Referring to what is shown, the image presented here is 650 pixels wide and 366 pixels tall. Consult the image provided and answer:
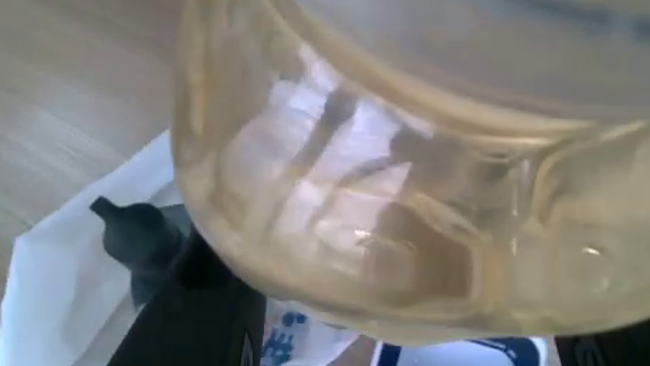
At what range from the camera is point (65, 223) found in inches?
12.95

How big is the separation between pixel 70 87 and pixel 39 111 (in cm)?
3.6

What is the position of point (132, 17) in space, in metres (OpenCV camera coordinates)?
(-0.210, -0.182, 0.516)

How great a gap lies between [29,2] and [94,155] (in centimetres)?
25.9

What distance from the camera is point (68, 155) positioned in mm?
424

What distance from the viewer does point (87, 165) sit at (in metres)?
0.416

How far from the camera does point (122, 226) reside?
233 millimetres

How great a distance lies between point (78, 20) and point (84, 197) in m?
0.276

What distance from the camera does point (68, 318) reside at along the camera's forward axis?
32.0cm

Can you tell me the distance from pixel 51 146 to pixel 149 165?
0.120 meters

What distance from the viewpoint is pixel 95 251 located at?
342mm

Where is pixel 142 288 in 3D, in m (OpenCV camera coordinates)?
(-0.097, 0.057, 0.257)

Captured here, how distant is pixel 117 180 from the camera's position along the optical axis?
1.185 ft

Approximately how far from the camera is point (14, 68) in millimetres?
487

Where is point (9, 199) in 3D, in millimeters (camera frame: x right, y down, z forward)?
(-264, 13, 405)

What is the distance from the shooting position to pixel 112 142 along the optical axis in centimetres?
42.7
